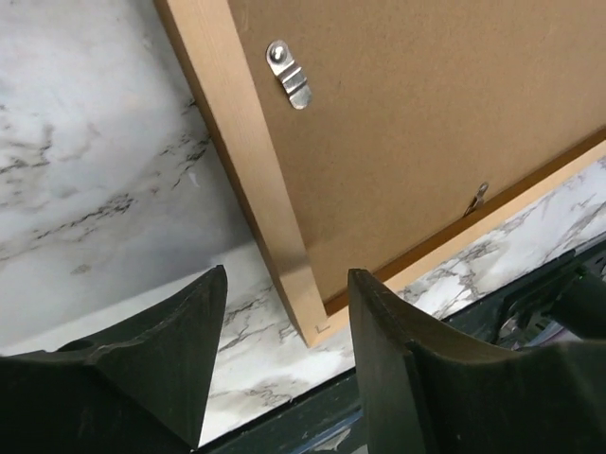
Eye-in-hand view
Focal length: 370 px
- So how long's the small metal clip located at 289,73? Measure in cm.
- approx. 2.3 centimeters
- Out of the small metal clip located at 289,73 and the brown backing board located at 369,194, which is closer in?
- the small metal clip
